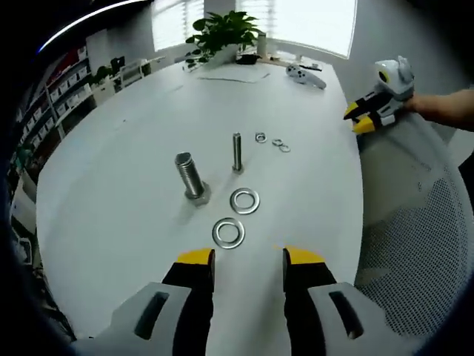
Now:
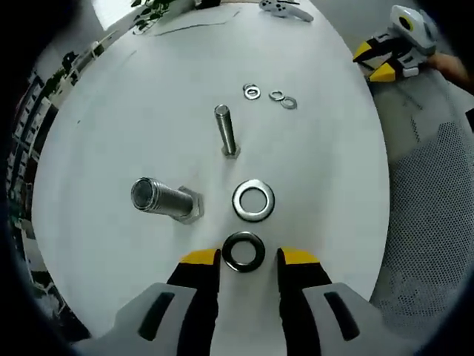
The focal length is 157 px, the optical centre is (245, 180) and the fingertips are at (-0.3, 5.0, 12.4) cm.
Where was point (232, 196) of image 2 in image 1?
[231, 194]
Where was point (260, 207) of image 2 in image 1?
[248, 205]
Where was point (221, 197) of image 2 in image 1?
[223, 194]
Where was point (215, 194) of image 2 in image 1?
[219, 191]
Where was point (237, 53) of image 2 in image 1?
[258, 108]
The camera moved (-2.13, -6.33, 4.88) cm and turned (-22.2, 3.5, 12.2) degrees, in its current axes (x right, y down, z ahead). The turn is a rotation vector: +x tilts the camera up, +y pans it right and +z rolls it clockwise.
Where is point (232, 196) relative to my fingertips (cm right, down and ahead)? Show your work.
In image 1: (231, 194)
Lens distortion: small
With the camera's turn undone = (231, 194) rotated by (22.2, -3.5, -12.2) degrees = (217, 136)
Shift in y = 136 − 196 = -60 px
Pixels from centre = 136 − 180 = -44 px
Depth = (focal length × move down − pixels from centre × move ahead) / shift = (157 × (-6.33) − (-44) × 4.88) / (-60) = (-993.81 − (-214.72)) / (-60) = -779.09 / (-60) = 13.0 cm
Right of the camera = (x − centre x) × depth / focal length = (232 − 245) × 13.0 / 157 = -1.1 cm
Down from the camera = (y − centre y) × depth / focal length = (196 − 180) × 13.0 / 157 = 1.3 cm
From the fingertips = (right, down, depth) − fingertips = (-1.1, 1.3, 13.0) − (-0.3, 5.0, 12.4) = (-0.8, -3.7, 0.6) cm
Between the fingers? no
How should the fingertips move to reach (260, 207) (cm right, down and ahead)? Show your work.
In image 1: (248, 205)
Lens distortion: small
With the camera's turn undone = (248, 205) rotated by (22.2, -3.5, -12.2) degrees = (237, 144)
Shift in y = 144 − 207 = -63 px
Pixels from centre = 144 − 180 = -36 px
Depth = (focal length × move down − pixels from centre × move ahead) / shift = (157 × (-6.33) − (-36) × 4.88) / (-63) = (-993.81 − (-175.68)) / (-63) = -818.13 / (-63) = 13.0 cm
Right of the camera = (x − centre x) × depth / focal length = (260 − 245) × 13.0 / 157 = 1.2 cm
Down from the camera = (y − centre y) × depth / focal length = (207 − 180) × 13.0 / 157 = 2.2 cm
From the fingertips = (right, down, depth) − fingertips = (1.2, 2.2, 13.0) − (-0.3, 5.0, 12.4) = (1.5, -2.8, 0.6) cm
Between the fingers? no
